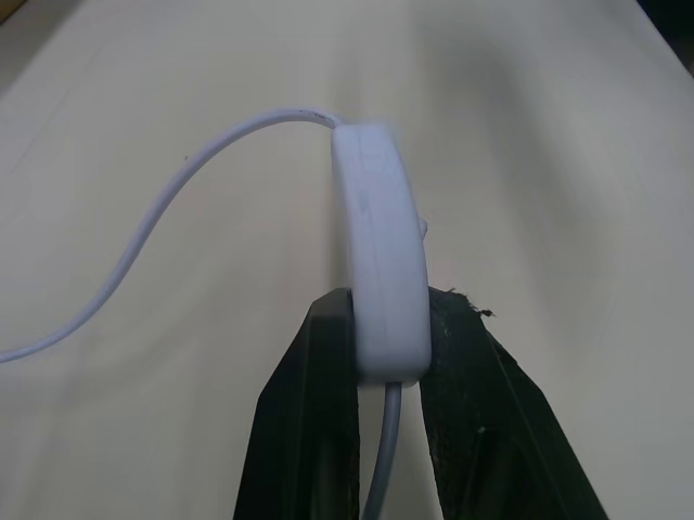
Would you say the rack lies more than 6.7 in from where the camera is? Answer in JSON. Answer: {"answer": null}
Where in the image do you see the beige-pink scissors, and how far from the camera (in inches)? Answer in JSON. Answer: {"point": null, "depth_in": null}
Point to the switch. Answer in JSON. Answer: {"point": [381, 261]}
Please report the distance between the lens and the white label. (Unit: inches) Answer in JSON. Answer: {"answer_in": null}
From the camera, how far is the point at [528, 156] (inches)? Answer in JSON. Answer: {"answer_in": 8.0}
